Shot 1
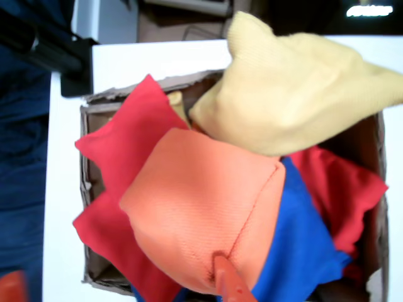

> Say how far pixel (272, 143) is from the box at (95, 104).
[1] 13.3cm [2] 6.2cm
1
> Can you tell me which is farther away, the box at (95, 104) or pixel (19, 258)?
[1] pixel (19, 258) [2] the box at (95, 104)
1
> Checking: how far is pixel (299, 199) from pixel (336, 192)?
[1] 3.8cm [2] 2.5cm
2
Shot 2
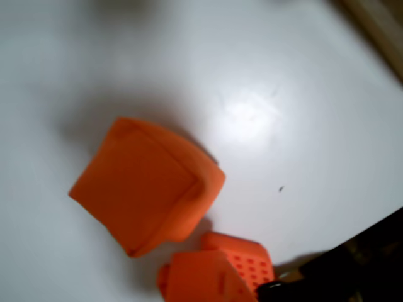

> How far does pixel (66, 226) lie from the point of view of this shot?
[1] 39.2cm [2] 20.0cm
2
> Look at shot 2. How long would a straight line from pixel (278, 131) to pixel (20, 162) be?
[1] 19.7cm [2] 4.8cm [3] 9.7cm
1
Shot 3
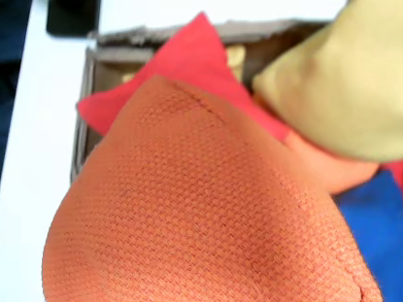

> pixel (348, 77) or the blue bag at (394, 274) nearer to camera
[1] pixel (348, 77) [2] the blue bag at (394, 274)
1
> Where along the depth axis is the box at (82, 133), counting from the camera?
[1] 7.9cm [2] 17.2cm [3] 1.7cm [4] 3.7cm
2
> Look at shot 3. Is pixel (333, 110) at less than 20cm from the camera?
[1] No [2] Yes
2
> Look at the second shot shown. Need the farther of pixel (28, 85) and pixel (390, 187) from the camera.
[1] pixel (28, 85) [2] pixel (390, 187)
2
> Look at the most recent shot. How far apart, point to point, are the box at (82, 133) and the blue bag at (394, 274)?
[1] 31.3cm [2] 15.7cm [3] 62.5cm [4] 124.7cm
2
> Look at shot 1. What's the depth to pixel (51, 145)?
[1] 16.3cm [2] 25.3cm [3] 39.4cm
2
